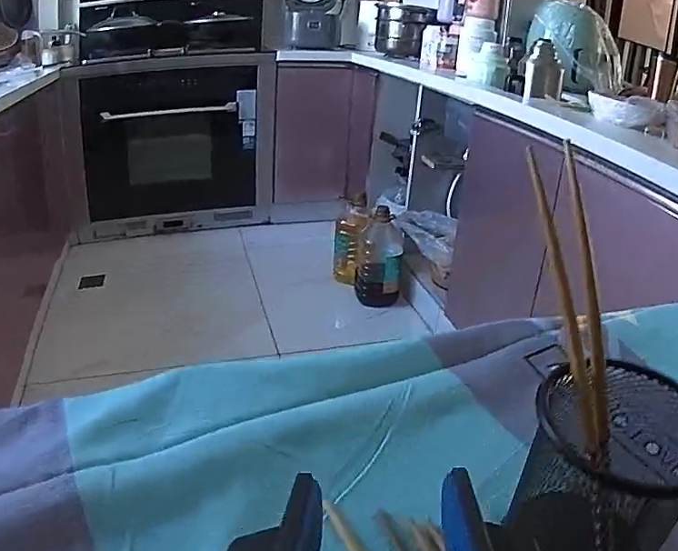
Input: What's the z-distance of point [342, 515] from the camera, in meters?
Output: 0.270 m
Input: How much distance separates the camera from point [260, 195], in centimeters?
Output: 243.1 cm
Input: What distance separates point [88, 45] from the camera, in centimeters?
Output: 212.7 cm
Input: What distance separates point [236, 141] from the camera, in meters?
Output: 2.295 m
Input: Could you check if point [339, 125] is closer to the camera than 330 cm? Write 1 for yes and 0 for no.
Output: 1
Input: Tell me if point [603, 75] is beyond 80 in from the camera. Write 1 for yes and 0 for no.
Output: 0
